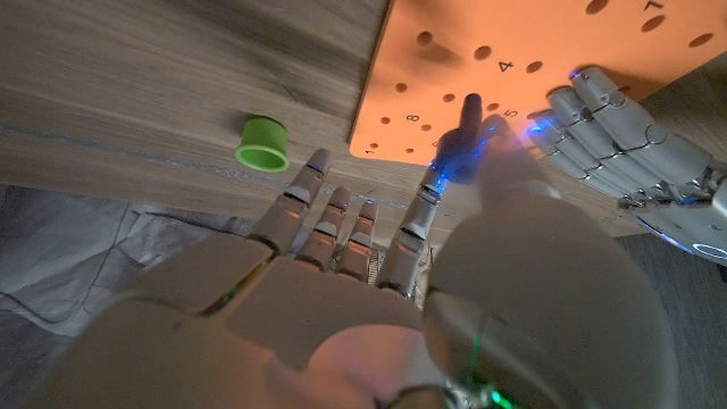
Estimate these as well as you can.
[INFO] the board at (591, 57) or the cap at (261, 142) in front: The board
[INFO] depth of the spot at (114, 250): 0.473 m
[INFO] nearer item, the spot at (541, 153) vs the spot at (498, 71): The spot at (498, 71)
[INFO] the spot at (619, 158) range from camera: 0.188 m
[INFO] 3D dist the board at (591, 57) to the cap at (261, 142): 0.254 m
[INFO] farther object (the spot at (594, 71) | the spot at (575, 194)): The spot at (575, 194)
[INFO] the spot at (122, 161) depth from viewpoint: 0.334 m
